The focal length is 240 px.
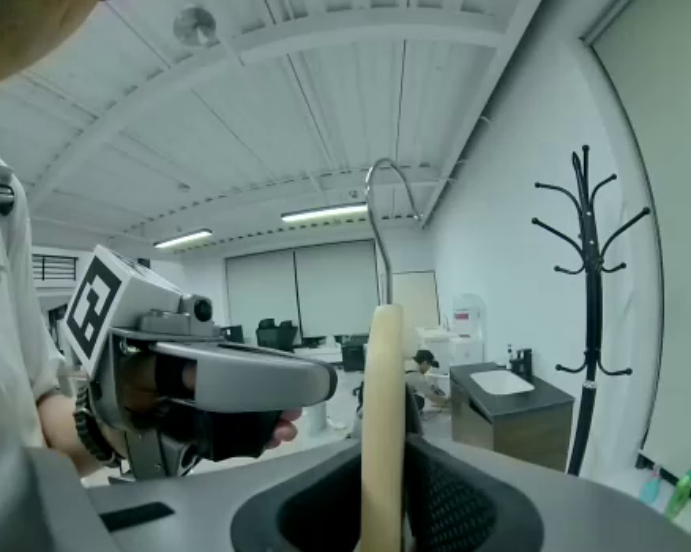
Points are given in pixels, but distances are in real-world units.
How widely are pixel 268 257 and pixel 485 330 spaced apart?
168.11 inches

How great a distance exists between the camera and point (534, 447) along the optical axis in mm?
736

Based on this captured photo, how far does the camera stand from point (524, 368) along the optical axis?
3.748 ft

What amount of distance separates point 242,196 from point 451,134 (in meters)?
2.625

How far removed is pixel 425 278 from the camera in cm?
399.9

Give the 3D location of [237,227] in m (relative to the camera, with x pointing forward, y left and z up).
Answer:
(4.472, 2.031, 0.930)

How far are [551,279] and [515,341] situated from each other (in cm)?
59.4

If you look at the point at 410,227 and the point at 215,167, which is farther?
the point at 410,227

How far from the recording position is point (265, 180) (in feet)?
9.742

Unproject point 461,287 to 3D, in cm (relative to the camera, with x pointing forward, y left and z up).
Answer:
(261.5, -136.6, -11.1)

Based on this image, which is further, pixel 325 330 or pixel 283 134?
pixel 325 330

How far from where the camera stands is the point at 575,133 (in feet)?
2.444

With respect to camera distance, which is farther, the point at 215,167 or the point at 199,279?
the point at 199,279

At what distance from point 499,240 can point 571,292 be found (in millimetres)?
877

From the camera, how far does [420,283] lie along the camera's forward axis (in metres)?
4.003

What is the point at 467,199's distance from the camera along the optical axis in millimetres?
2285

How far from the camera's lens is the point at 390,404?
0.074 meters
